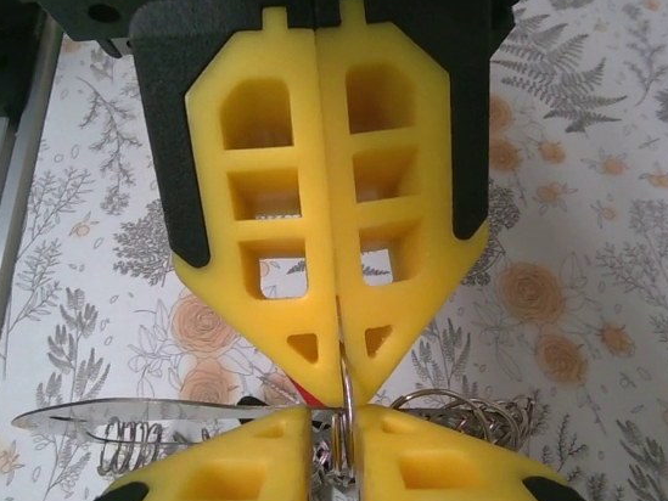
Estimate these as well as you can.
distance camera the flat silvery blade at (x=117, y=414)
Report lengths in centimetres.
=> approx. 24.0cm
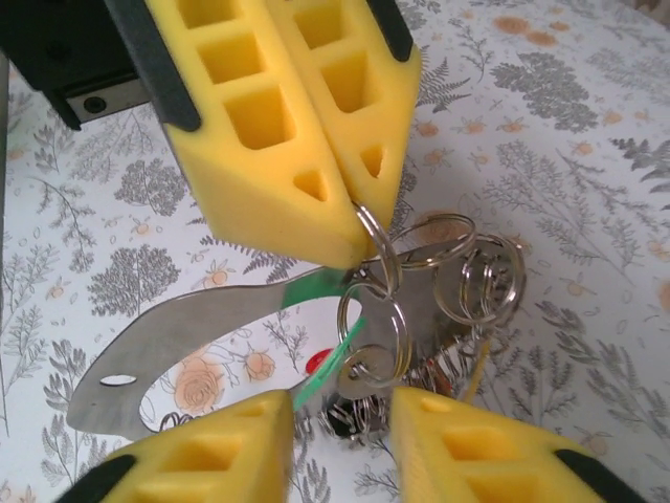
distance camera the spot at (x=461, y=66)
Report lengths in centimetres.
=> approx. 43.1cm
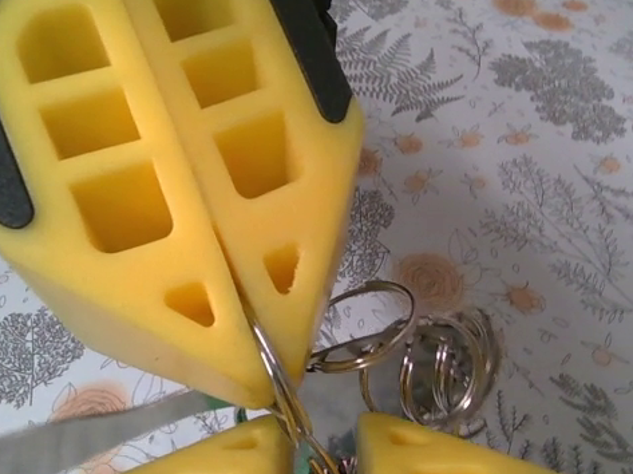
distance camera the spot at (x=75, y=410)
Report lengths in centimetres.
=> approx. 26.5cm
